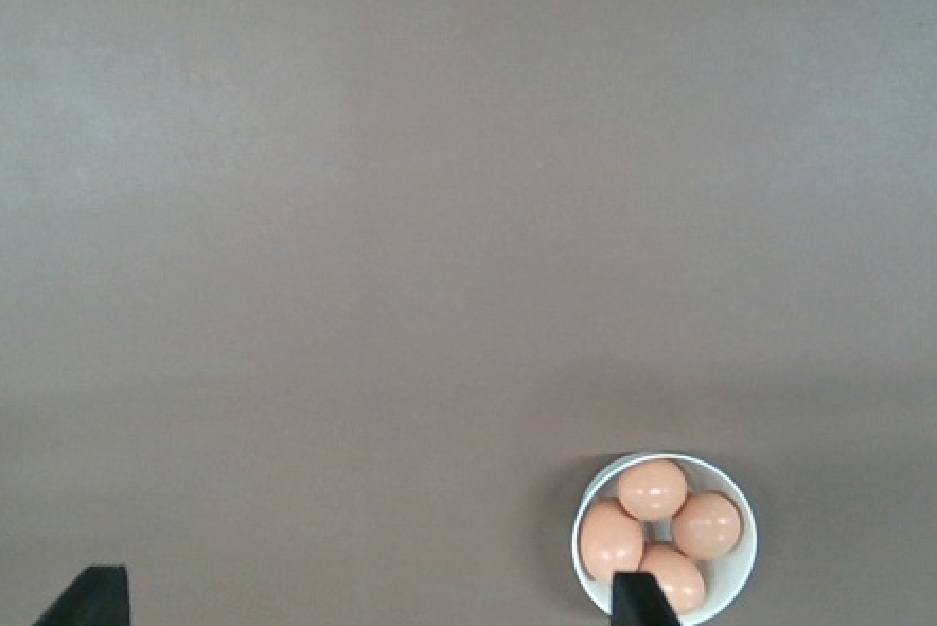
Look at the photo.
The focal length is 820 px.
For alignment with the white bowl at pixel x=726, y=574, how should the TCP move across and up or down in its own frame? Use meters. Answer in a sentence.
It's 0.204m to the right and 0.164m down in the gripper's frame.
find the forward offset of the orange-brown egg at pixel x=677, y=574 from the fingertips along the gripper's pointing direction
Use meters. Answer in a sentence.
In the gripper's forward direction, the gap from the tips to the orange-brown egg at pixel x=677, y=574 measures 0.328m.
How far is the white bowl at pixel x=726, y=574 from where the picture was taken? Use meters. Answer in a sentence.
Looking through the camera, the white bowl is about 0.525m away.
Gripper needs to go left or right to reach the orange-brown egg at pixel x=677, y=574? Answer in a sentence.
Relative to my fingers, the orange-brown egg at pixel x=677, y=574 is on my right.
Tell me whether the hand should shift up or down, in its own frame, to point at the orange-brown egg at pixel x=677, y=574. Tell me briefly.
Shift down.
